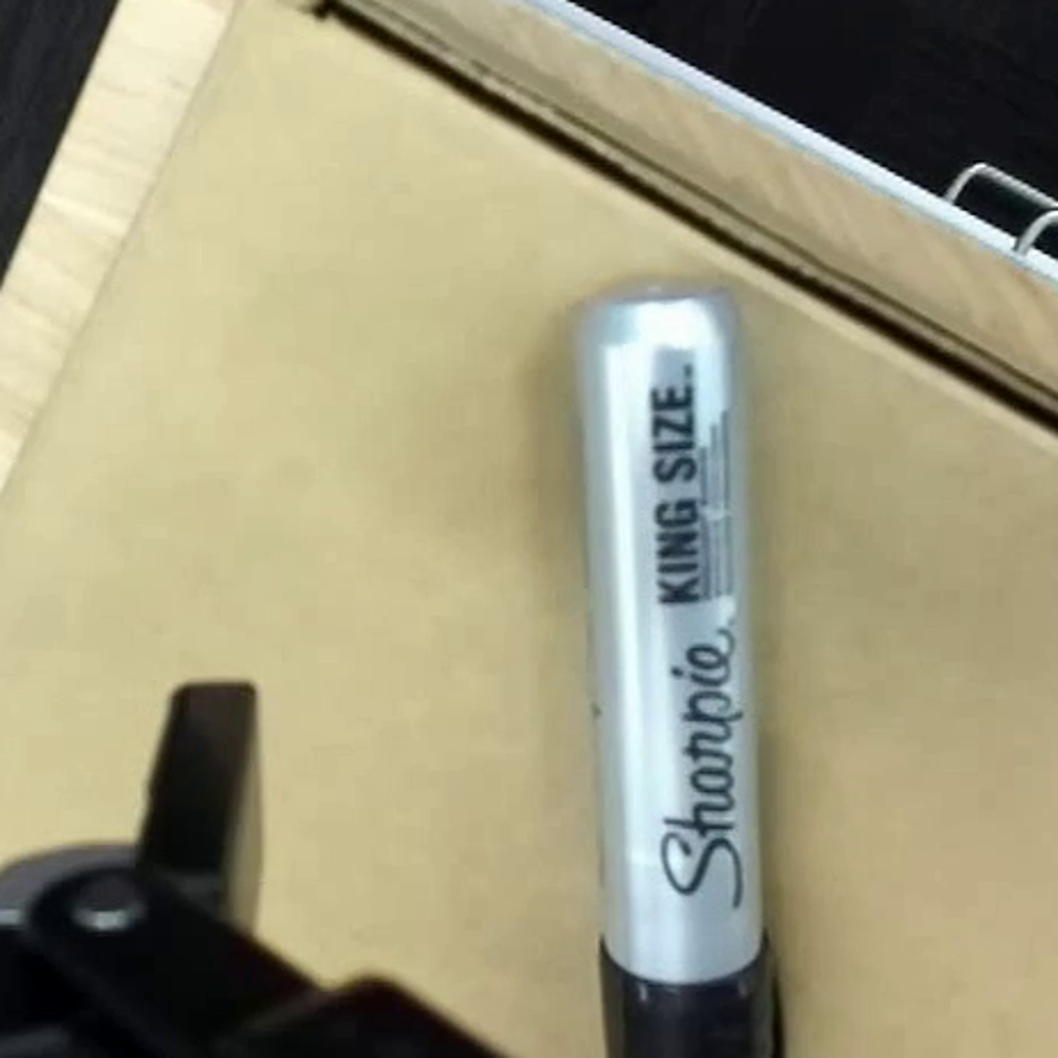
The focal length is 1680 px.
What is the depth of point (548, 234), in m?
0.21
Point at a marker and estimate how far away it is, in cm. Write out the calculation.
Position in the image: (692, 985)
Edge pixels: (593, 705), (753, 696)
Size in pixels = √((753 - 593)² + (705 - 696)²) = 160 px
Physical size ≈ 2.0 cm
Distance from the camera = focal length · physical size / size in pixels = 1680 · 2.0 / 160 = 21.0 cm
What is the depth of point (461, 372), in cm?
21.9
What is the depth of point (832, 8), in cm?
112.0
